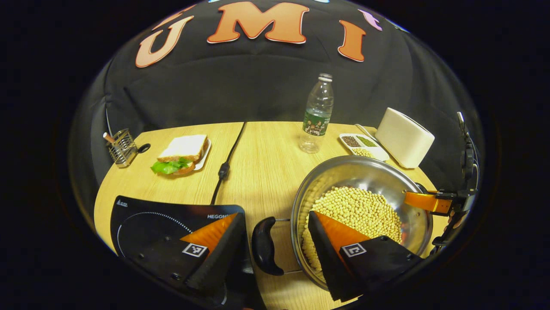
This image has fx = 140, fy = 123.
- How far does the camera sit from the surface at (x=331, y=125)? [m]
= 0.52
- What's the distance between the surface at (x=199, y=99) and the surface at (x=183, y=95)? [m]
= 0.08
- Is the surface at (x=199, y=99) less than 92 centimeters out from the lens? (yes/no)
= yes
